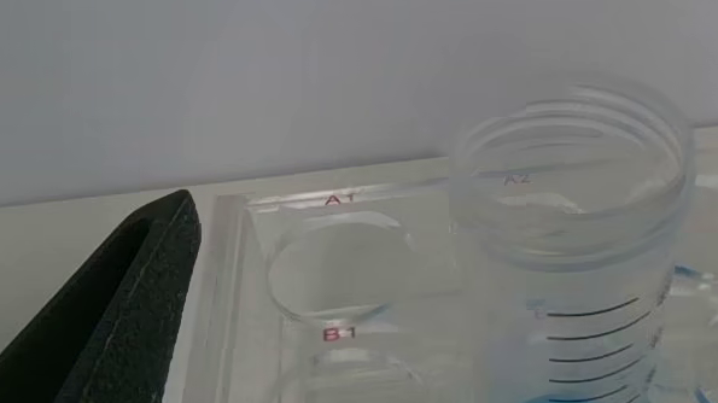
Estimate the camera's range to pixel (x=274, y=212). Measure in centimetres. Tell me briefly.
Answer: The distance from the camera to pixel (x=274, y=212) is 26.9 cm.
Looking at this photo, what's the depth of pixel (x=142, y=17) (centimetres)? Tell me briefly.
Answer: Pixel (x=142, y=17) sits 26.3 cm from the camera.
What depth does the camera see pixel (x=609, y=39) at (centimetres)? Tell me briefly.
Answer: Pixel (x=609, y=39) is at a depth of 26.1 cm.
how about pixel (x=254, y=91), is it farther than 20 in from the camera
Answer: no
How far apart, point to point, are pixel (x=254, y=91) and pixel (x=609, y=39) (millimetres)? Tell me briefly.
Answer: A string stretched from pixel (x=254, y=91) to pixel (x=609, y=39) would measure 125 mm.
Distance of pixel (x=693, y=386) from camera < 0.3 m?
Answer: yes
